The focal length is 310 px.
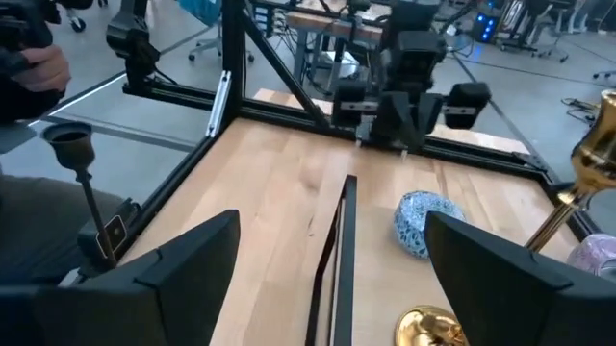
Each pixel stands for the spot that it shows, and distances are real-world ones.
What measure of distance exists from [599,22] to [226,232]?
6975 mm

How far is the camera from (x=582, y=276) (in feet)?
0.21

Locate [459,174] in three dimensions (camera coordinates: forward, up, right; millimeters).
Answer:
(677, -8, 333)

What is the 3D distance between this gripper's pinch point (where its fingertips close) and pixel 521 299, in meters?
0.06

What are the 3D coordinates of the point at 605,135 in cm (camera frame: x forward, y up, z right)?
(12.1, 1.4, 11.6)

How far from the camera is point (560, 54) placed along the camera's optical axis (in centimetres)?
485.6

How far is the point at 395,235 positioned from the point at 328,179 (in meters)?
0.31

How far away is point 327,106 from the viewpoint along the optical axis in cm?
84.6

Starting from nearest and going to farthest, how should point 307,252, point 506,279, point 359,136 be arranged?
point 506,279 < point 307,252 < point 359,136

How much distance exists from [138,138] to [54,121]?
22.39 inches

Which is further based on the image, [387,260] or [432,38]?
[432,38]

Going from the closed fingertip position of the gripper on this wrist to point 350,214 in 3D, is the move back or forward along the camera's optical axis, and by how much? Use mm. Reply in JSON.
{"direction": "forward", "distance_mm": 164}

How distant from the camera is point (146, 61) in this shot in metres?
0.73

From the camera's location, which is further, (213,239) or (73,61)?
(73,61)

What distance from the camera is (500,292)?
2.82 inches

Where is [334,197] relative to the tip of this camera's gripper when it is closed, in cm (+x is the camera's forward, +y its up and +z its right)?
(45.4, -2.9, 4.0)

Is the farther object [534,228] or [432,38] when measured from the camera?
[534,228]

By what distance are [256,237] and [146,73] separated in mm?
533

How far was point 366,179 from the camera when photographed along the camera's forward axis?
24.35 inches

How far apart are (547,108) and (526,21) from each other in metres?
2.40

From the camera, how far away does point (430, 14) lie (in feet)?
1.27

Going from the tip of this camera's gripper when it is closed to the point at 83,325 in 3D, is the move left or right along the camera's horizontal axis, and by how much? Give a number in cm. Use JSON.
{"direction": "left", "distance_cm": 4.0}

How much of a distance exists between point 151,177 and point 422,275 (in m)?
1.71

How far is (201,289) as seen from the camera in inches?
3.01

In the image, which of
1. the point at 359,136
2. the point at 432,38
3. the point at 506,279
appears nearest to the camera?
the point at 506,279

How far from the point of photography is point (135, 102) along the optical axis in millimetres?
2320

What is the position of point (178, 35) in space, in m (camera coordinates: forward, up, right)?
(3.419, 1.496, -1.408)
